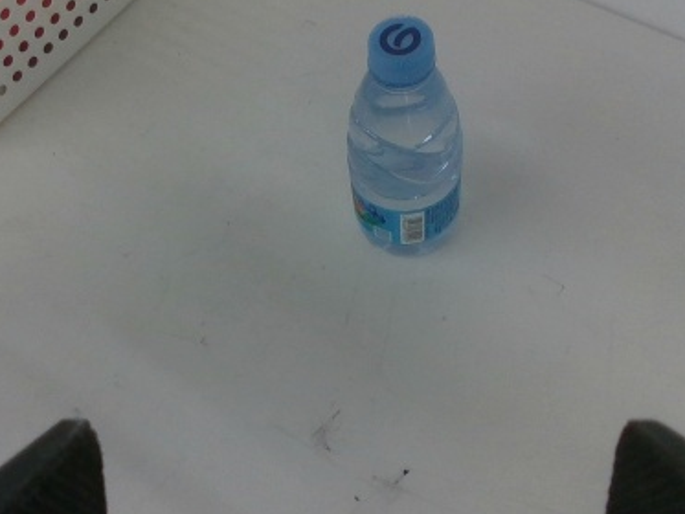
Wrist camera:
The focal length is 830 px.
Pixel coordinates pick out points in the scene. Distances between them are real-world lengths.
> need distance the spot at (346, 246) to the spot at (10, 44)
27.4 cm.
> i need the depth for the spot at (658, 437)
10.9 cm.
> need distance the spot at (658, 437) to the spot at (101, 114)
56.0 cm.
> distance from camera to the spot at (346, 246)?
53.9 cm.
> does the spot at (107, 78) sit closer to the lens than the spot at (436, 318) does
No.
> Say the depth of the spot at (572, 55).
60.8 cm.
